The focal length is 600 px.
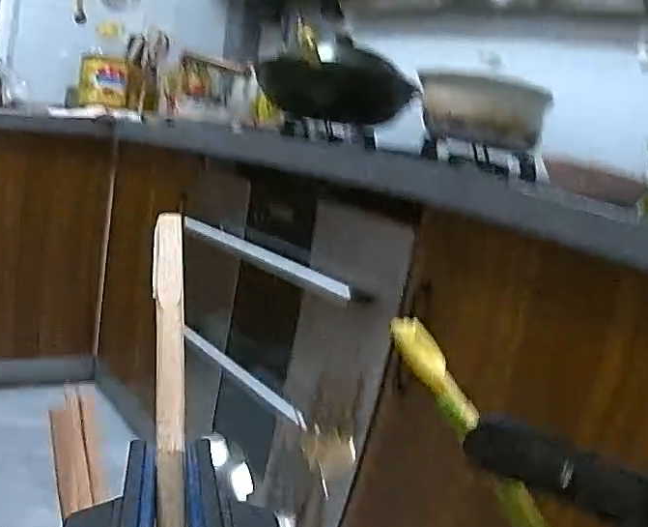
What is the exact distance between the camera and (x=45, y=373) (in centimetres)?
152.9

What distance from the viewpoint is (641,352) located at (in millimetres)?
523

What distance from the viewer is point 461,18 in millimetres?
1348

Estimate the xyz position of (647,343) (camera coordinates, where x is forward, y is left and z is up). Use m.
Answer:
(0.519, -0.324, -0.067)

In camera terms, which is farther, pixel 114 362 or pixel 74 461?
pixel 114 362

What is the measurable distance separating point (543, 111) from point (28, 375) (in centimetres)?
144.1

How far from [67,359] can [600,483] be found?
1.636 meters

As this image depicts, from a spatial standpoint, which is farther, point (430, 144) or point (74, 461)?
point (430, 144)

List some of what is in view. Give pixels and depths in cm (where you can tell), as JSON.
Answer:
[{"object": "yellow utensil", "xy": [434, 365]}, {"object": "wooden chopstick", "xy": [170, 361], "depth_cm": 13.5}]

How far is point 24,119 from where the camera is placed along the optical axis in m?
1.316

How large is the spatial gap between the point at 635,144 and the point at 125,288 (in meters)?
1.246

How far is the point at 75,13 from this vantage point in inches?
71.16

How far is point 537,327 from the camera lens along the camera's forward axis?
2.035 feet

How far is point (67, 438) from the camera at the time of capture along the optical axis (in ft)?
0.586

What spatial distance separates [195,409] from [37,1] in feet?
4.919

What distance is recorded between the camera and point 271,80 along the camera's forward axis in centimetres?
122.1

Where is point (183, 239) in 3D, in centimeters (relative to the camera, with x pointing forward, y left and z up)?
(120.4, 28.7, 5.1)

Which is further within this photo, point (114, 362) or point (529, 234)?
point (114, 362)
